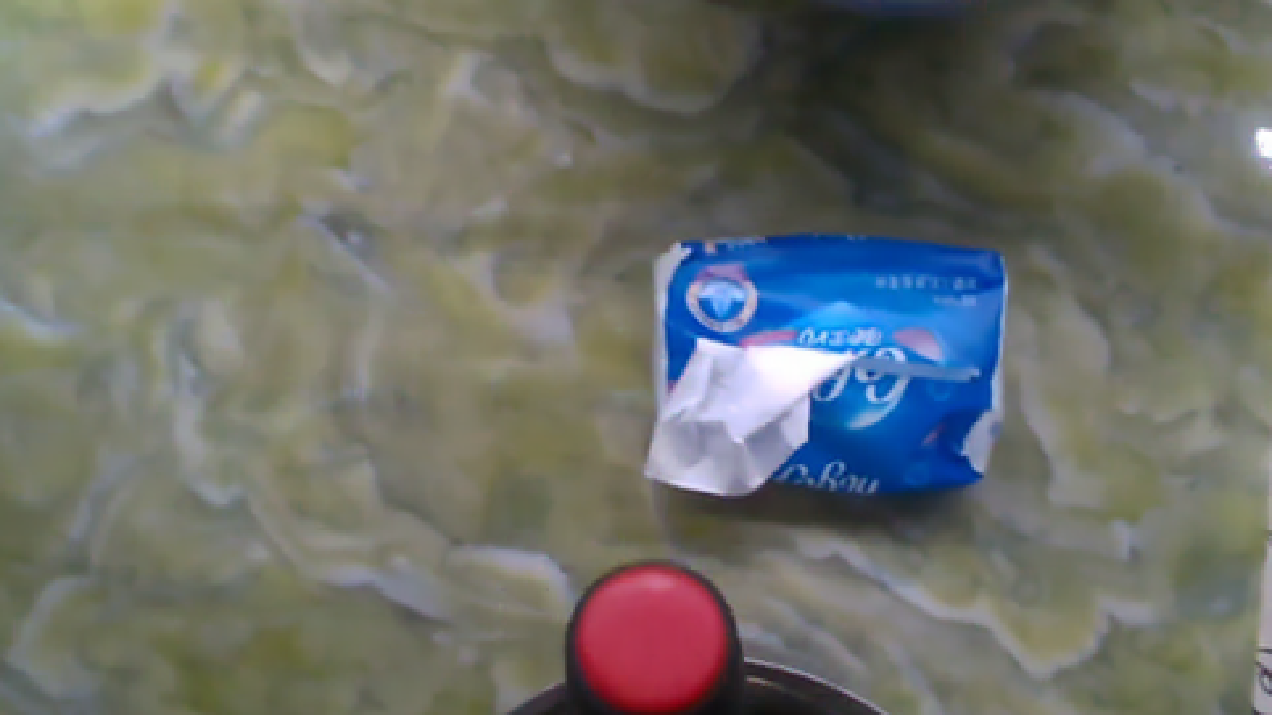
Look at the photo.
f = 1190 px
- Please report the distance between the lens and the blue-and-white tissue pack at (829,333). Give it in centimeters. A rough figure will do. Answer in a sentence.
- Relative to the camera, the blue-and-white tissue pack at (829,333) sits at a depth of 49 centimeters.
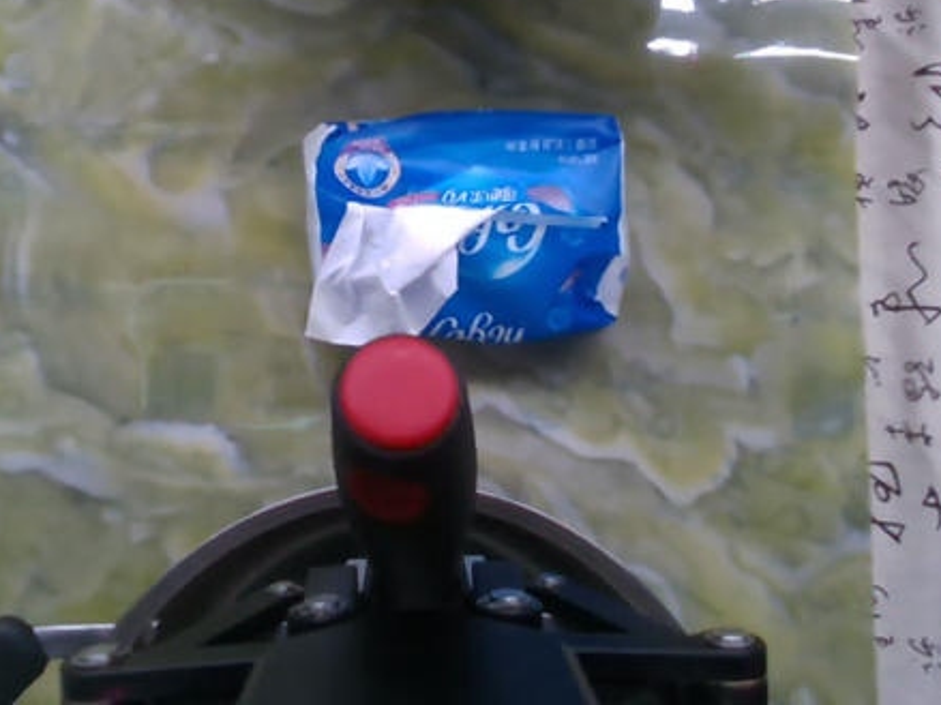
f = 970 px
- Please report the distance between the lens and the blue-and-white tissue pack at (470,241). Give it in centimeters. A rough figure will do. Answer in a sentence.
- Relative to the camera, the blue-and-white tissue pack at (470,241) sits at a depth of 43 centimeters.
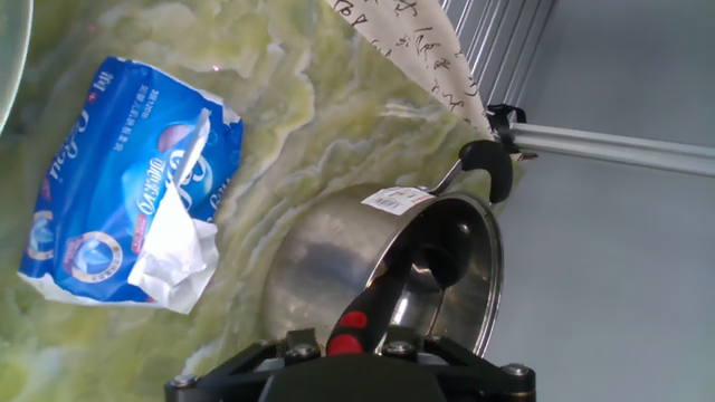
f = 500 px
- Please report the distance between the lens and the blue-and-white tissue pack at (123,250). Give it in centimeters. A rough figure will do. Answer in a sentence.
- Relative to the camera, the blue-and-white tissue pack at (123,250) sits at a depth of 31 centimeters.
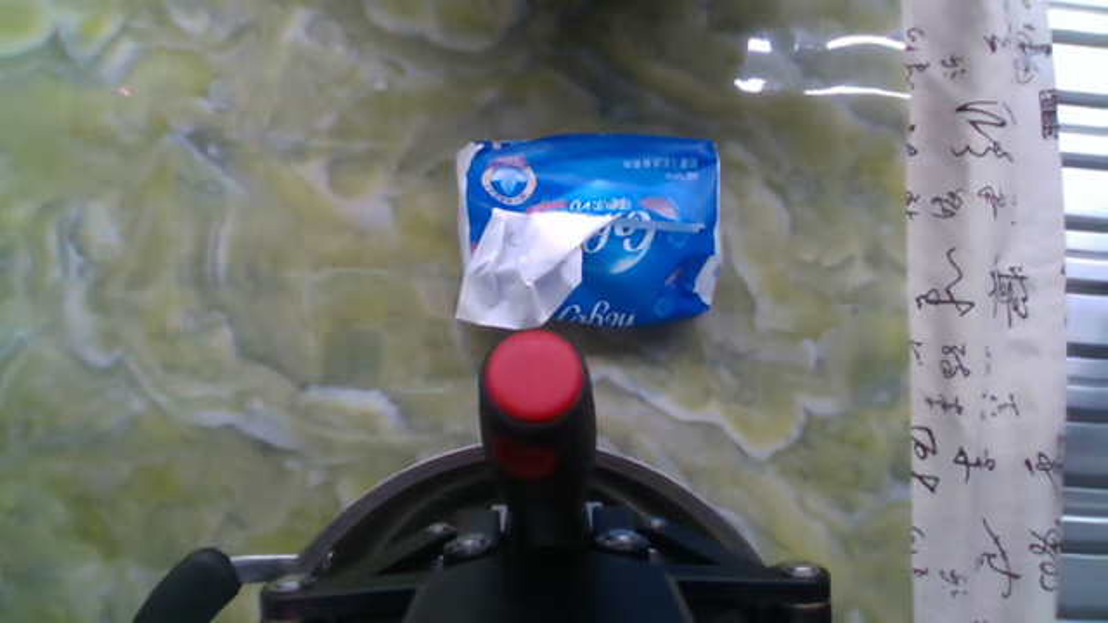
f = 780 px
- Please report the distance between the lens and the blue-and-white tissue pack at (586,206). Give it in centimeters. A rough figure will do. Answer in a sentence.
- Relative to the camera, the blue-and-white tissue pack at (586,206) sits at a depth of 43 centimeters.
